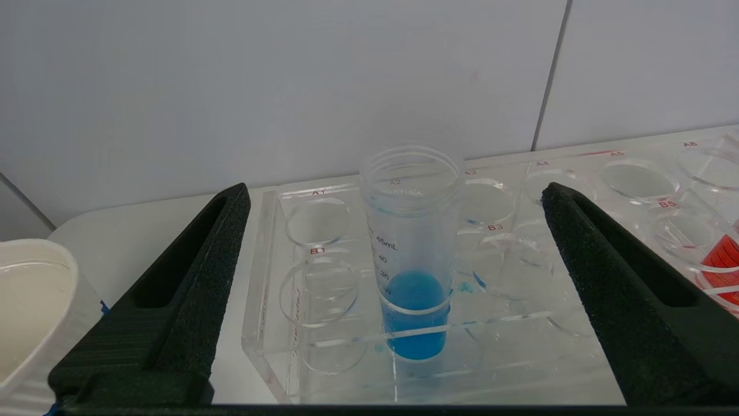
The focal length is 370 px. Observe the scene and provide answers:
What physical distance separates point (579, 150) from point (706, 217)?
9.2 cm

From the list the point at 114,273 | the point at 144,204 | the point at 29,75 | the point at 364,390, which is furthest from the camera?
the point at 144,204

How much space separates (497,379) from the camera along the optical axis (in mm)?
188

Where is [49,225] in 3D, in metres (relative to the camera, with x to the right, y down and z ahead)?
(-0.276, 0.017, 0.322)

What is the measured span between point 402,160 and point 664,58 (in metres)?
0.19

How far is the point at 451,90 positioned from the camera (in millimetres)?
259

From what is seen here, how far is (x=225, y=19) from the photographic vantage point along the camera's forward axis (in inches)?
8.58

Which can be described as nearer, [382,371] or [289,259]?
[382,371]

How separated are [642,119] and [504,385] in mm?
242

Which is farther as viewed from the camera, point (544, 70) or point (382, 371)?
point (544, 70)

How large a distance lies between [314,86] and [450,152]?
11.4 cm

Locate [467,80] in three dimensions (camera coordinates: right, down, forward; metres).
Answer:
(0.070, -0.085, 0.255)

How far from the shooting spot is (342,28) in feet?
0.74

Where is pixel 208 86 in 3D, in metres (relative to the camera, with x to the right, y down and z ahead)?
(-0.104, -0.079, 0.246)

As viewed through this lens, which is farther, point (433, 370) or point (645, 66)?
point (645, 66)

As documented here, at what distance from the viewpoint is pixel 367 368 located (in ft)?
0.64

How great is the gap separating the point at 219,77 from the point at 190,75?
0.70 inches

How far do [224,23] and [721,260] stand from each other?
280 mm

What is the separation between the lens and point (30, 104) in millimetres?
246

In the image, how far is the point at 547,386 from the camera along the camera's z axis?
184mm

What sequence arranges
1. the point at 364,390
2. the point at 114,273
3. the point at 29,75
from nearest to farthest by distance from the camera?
the point at 364,390 → the point at 29,75 → the point at 114,273

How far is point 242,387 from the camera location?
0.20m

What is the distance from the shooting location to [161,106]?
254mm
